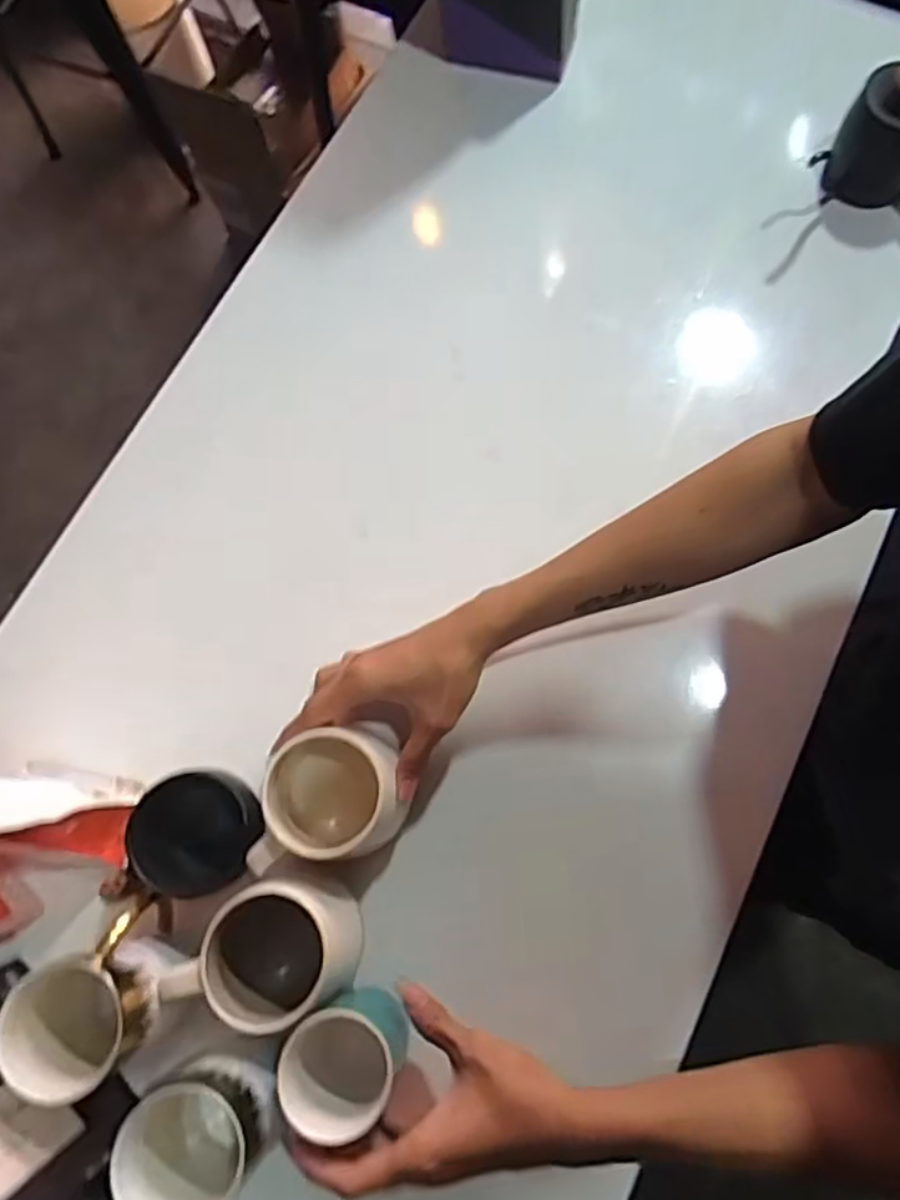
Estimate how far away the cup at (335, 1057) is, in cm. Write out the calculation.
Edges: (351, 989), (350, 1146)
Physical size ≈ 9.4 cm
Size in the image = √((351 - 350)² + (1146 - 989)²) = 157 px
Focal length ≈ 730 px
Depth = focal length · physical size / size in the image = 730 · 9.4 / 157 = 43.7 cm
